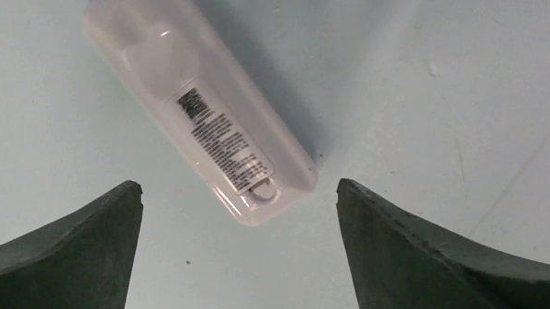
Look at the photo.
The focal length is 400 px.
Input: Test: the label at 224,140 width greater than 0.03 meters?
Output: No
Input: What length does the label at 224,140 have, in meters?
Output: 0.053 meters
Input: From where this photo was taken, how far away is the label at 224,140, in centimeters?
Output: 17.9 centimeters
